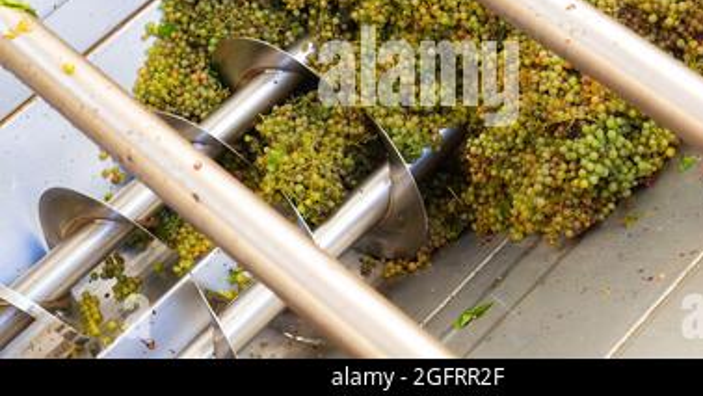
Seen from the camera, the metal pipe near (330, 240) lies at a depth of 2.72 m.
